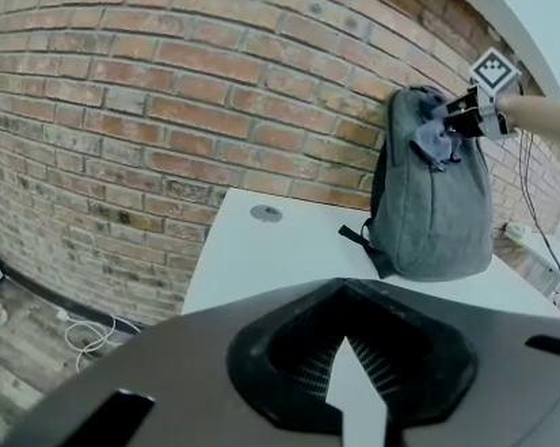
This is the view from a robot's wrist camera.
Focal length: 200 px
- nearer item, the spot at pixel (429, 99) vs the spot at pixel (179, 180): the spot at pixel (429, 99)
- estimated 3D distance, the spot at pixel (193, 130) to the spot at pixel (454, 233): 21.7 inches
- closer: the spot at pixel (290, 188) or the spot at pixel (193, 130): the spot at pixel (193, 130)
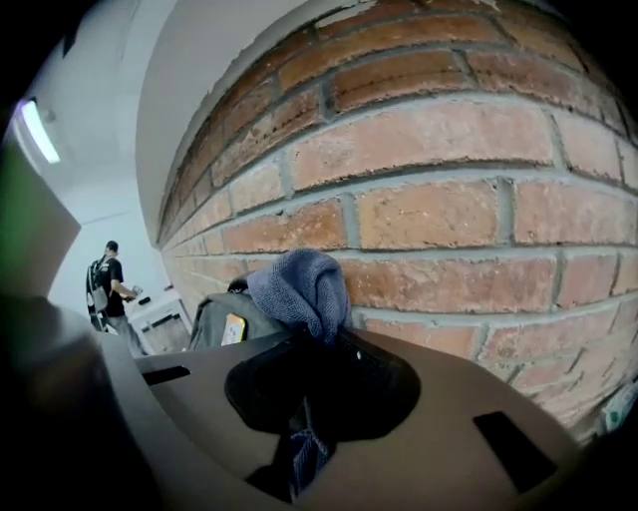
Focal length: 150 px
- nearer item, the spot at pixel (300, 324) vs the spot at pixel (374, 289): the spot at pixel (300, 324)
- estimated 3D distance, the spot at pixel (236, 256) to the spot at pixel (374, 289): 8.9 inches
